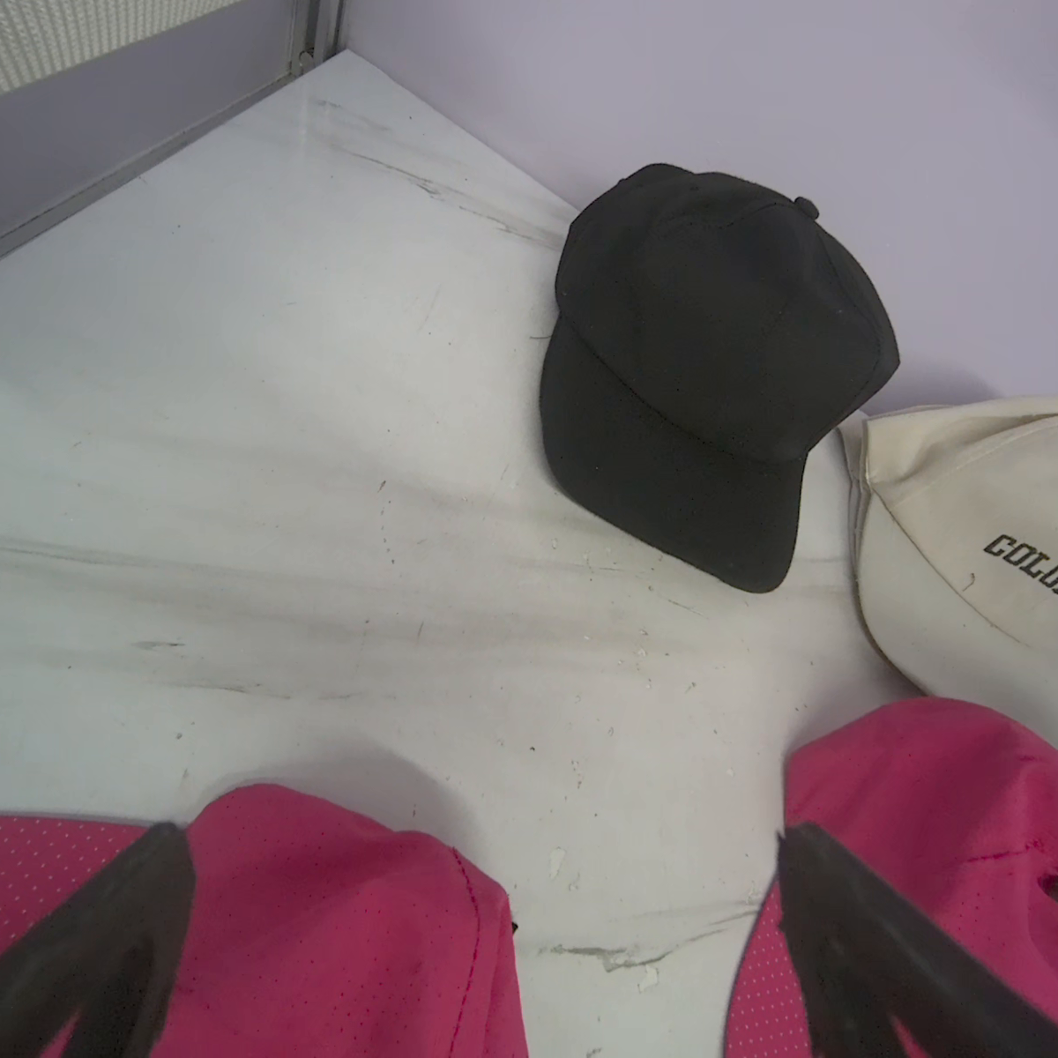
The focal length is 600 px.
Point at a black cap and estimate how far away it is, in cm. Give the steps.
Location: (726, 343)
Edges: (612, 523), (786, 197)
Span in the image = √((786 − 612)² + (523 − 197)²) = 370 px
Physical span ≈ 20.5 cm
Depth = focal length × physical span ÷ span in the image = 600 × 20.5 ÷ 370 = 33.2 cm
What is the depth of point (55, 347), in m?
0.273
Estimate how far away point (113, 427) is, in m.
0.266
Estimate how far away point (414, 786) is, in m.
0.243
